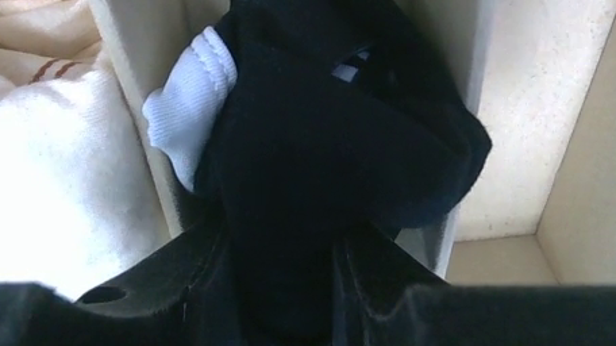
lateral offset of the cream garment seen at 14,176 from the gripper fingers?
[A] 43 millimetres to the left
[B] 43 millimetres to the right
A
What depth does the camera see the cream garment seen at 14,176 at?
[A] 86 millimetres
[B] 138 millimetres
A
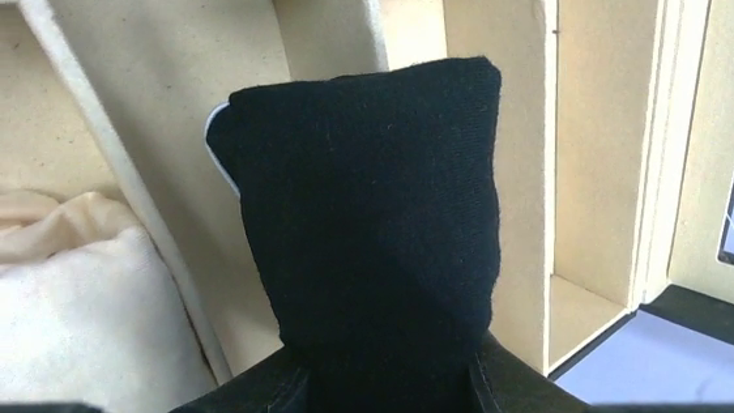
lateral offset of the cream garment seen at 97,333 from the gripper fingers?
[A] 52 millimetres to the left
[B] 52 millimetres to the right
A
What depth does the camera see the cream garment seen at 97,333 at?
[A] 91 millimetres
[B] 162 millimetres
A
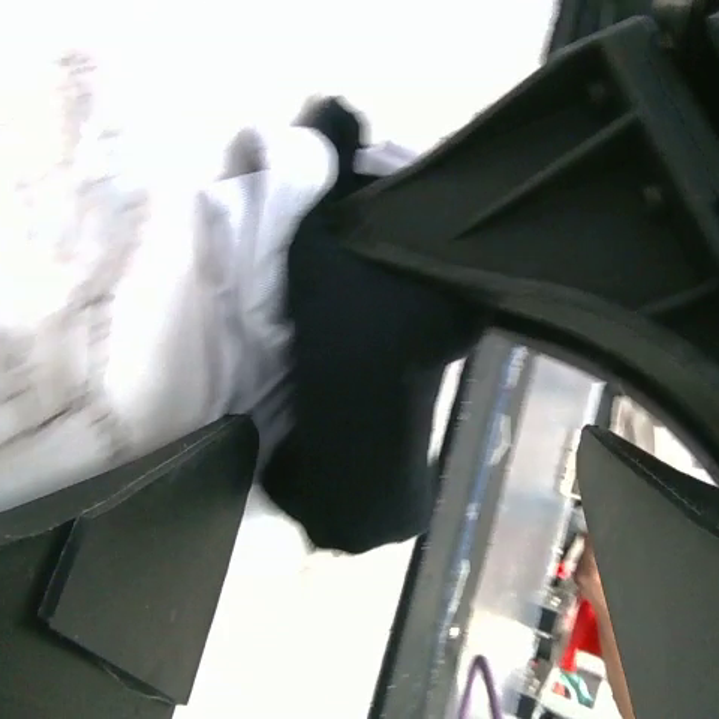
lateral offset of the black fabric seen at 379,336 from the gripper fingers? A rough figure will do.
4 millimetres to the left.
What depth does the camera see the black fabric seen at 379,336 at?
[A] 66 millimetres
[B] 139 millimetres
B
